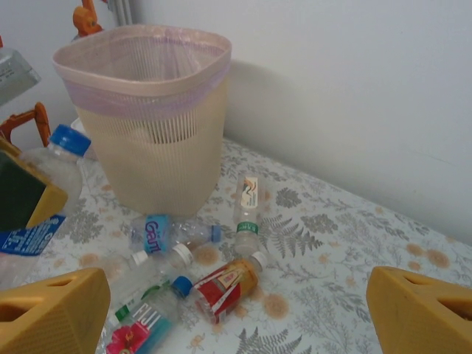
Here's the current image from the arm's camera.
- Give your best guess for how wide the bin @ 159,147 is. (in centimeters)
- About 24.3 cm
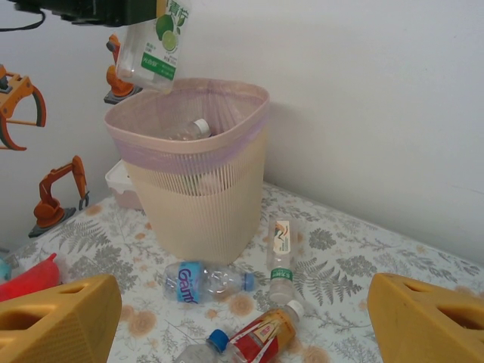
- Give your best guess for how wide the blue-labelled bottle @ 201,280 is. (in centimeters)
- About 6.8 cm
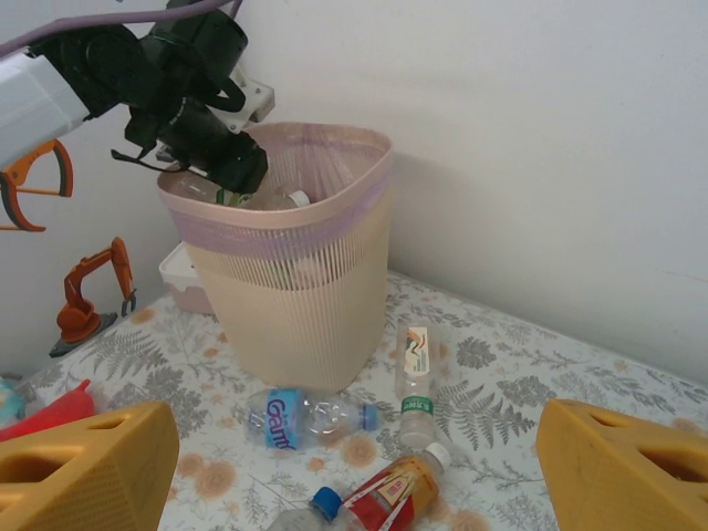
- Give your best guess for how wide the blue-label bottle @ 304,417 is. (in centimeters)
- About 6.8 cm
